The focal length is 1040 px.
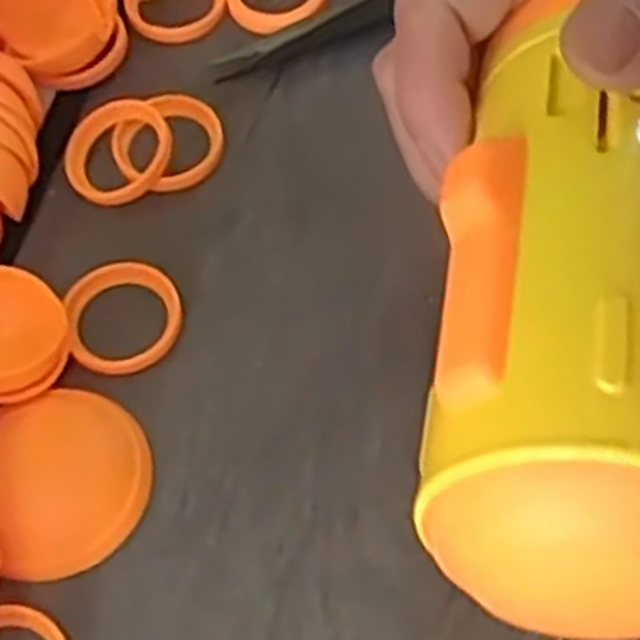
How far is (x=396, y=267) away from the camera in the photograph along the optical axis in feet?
1.01

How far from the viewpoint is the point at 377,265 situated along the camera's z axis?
0.31 m

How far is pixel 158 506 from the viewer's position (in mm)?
277

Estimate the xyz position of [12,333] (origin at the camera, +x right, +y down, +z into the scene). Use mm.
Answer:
(-86, 4, 293)

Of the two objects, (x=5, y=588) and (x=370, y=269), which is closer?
(x=5, y=588)

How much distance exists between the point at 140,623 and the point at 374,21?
205mm

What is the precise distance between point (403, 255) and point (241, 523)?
0.308 feet

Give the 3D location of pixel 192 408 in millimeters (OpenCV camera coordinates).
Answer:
(-36, 25, 292)

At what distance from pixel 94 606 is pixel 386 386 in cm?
9.9

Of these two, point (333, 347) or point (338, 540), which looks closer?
point (338, 540)

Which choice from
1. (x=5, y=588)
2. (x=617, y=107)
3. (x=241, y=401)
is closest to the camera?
(x=617, y=107)

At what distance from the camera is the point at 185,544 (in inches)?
10.70

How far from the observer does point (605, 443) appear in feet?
0.53

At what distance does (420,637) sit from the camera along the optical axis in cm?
25.3

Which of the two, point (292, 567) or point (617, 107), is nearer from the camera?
point (617, 107)

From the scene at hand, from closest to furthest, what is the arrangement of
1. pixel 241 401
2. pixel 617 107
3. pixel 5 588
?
pixel 617 107, pixel 5 588, pixel 241 401

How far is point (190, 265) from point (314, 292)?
0.04m

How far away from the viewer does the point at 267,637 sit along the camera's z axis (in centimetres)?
25.7

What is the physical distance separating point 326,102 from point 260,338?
0.286ft

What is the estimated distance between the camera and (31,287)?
0.982 ft

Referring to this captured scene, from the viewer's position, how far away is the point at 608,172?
197 millimetres

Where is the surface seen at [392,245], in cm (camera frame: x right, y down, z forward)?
(2.2, -2.2, 31.3)

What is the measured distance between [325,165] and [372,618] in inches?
5.61
